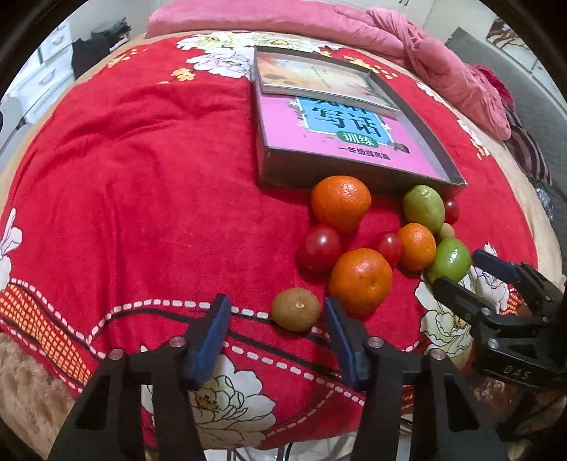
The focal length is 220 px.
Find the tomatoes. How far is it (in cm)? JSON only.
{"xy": [321, 248], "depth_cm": 13.0}
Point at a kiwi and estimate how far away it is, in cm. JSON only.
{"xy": [296, 309], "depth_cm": 11.1}
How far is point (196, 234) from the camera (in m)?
0.132
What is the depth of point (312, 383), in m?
0.114
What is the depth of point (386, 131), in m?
0.228
